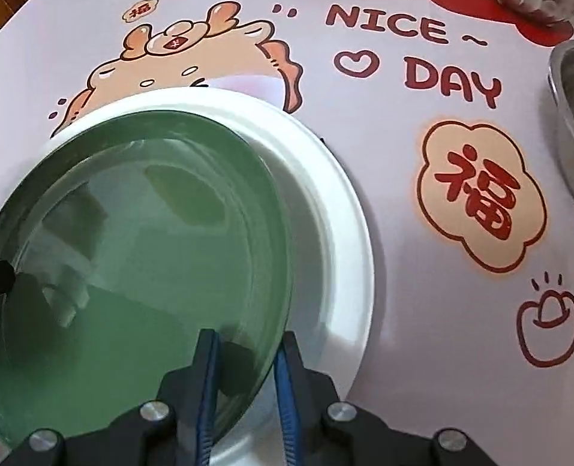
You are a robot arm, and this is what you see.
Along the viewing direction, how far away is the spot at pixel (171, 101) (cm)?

19.9 centimeters.

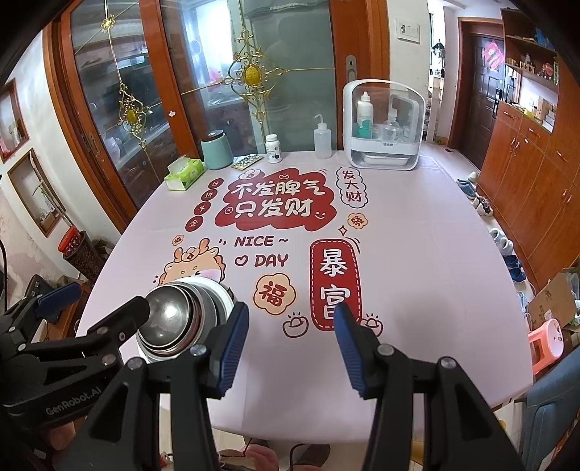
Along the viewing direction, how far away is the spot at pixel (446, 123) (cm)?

231.1 centimeters.

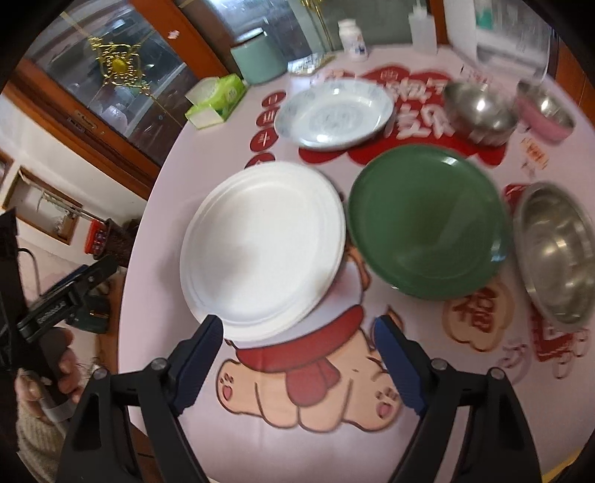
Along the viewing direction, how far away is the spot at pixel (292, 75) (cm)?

40.7 centimeters.

